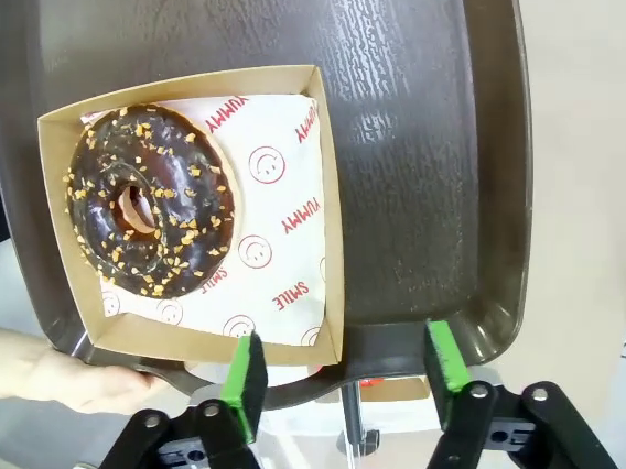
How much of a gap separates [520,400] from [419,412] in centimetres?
43.4

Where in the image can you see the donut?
(146, 215)

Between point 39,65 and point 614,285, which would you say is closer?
point 39,65

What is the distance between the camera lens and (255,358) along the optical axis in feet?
0.446

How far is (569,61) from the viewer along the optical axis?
13.10 inches

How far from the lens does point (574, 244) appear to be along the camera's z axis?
39.9cm

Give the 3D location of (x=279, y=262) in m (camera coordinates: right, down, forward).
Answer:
(-0.016, 0.013, 0.185)

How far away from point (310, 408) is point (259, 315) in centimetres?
34.4

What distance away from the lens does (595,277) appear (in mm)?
408

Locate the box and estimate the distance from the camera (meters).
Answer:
(299, 180), 0.172 meters

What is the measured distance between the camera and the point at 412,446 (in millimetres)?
523

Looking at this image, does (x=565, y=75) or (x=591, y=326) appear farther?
(x=591, y=326)

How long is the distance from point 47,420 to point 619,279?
296.4 centimetres

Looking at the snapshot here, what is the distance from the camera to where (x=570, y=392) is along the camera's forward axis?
0.469 m

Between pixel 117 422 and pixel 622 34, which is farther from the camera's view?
pixel 117 422

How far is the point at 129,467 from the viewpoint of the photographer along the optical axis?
3.23 inches

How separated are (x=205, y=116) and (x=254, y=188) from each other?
3.9 cm

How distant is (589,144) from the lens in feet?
1.178

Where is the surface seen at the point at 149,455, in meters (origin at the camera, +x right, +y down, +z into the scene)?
(-0.044, 0.060, 0.090)
